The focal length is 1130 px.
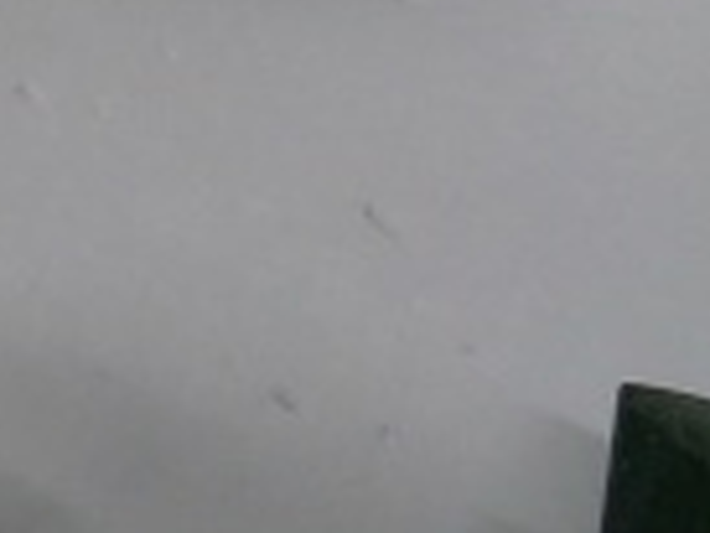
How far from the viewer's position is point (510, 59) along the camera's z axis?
0.151m

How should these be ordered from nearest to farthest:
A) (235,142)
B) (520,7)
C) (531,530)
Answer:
(531,530)
(235,142)
(520,7)

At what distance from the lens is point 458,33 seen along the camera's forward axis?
0.153 metres

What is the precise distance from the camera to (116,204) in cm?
12.5

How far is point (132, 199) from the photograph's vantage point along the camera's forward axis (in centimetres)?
12.7

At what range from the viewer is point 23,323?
4.04 inches

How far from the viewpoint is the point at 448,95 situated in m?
0.146

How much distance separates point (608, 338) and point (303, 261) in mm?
32

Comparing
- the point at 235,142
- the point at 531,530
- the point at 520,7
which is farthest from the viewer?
the point at 520,7

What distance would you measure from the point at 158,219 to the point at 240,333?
0.025 metres

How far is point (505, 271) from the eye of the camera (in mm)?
118

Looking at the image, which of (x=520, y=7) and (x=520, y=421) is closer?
(x=520, y=421)

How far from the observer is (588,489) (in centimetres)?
10.2

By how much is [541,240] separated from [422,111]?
27mm

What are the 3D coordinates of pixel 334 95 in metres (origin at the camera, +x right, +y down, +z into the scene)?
(-0.003, -0.020, 0.138)

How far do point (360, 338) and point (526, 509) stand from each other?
2.4 centimetres

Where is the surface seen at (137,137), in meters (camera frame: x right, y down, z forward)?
(-0.025, -0.015, 0.128)

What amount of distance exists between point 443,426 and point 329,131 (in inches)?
1.63

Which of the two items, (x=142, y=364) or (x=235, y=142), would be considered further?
(x=235, y=142)

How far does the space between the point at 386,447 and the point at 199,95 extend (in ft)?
0.166

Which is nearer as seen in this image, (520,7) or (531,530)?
(531,530)

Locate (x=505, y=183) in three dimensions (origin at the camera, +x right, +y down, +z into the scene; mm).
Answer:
(16, -9, 133)

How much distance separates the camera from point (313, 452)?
10.1 centimetres
